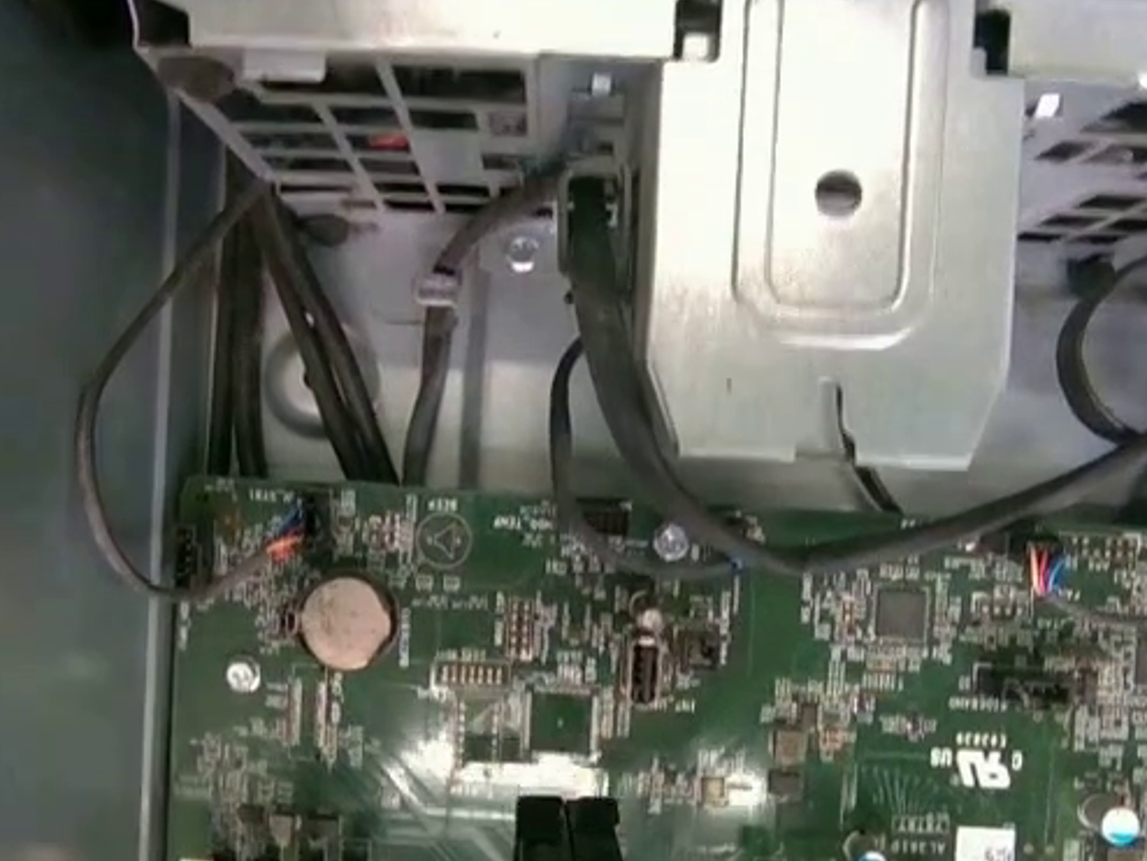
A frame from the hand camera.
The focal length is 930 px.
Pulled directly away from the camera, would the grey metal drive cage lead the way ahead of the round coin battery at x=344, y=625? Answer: No
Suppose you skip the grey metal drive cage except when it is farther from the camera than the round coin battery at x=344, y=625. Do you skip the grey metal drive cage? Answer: Yes
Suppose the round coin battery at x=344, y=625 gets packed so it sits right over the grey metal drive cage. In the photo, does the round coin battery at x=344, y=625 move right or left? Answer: Right
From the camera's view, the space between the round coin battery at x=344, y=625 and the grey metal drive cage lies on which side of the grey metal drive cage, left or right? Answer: Left
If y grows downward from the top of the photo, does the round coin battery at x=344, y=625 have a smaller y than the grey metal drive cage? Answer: No
